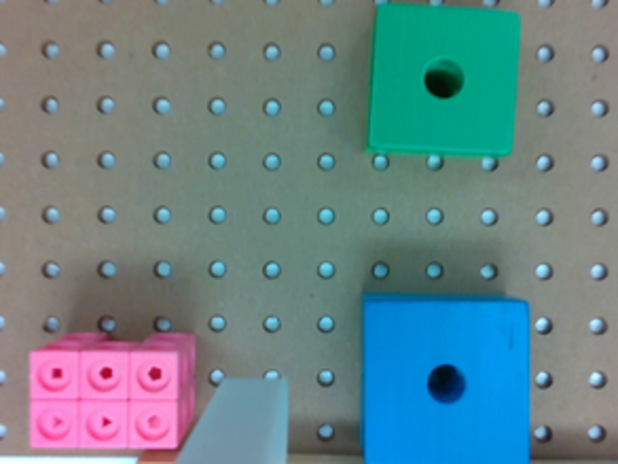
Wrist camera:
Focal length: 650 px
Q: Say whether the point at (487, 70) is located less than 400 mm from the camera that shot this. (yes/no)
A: Yes.
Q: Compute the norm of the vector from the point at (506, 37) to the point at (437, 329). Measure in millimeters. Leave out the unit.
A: 125
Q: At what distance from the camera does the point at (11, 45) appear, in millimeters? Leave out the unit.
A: 302
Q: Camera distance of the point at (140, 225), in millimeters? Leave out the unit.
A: 302
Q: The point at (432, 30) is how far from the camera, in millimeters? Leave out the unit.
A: 270
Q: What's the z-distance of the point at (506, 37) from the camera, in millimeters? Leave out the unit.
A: 270
